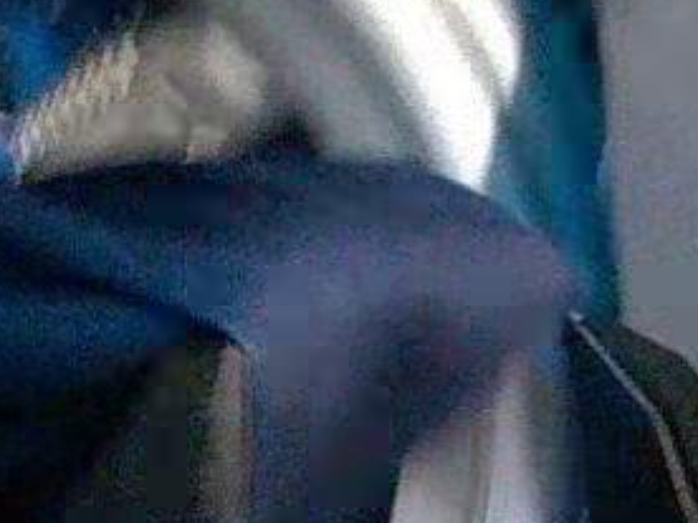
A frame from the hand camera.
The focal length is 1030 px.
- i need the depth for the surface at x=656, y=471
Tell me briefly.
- Around 8.4cm.
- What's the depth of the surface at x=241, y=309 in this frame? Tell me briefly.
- Approximately 10.4cm.
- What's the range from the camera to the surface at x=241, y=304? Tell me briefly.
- It's about 10.5cm away.
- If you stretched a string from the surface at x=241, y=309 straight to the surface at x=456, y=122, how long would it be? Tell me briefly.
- Close to 25.7cm.
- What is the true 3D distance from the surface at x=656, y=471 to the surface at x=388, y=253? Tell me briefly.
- I get 5.1cm.
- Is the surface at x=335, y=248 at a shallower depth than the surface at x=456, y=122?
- Yep.
